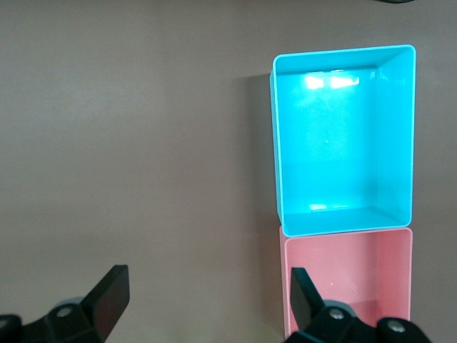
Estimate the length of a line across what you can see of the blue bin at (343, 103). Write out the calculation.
True size ≈ 32.2 cm
Opposite edges: (341, 50), (352, 231)
Apparent size = sqrt((352 - 341)^2 + (231 - 50)^2) = 181 px
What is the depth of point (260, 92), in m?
0.563
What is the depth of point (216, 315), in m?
0.636
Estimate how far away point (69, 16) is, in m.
0.535
